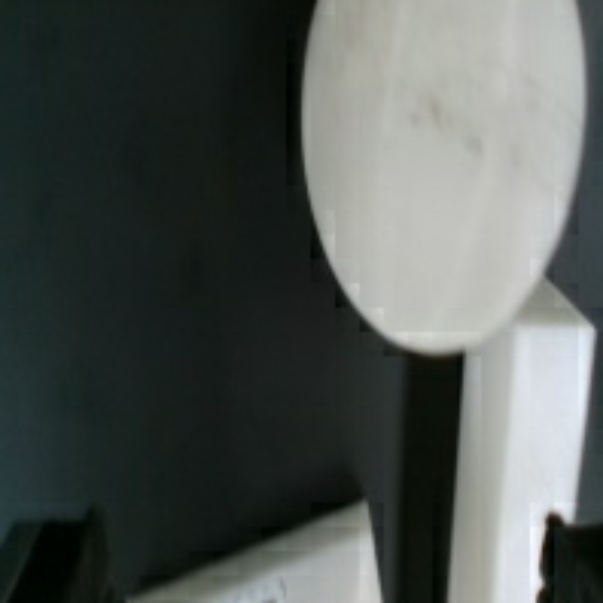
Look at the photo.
**How far from the camera would you say point x=47, y=245 is, in cm?**
about 14.2 centimeters

**How far from the camera would you say point x=187, y=41 is, in cm?**
about 13.4 centimeters

**How far from the camera would you say point x=266, y=555 is, in cm?**
about 15.9 centimeters

**How far from the camera would you say point x=31, y=424 is, in cm?**
about 15.2 centimeters

**How far from the camera would you say point x=74, y=366 is, in cm?**
about 14.9 centimeters

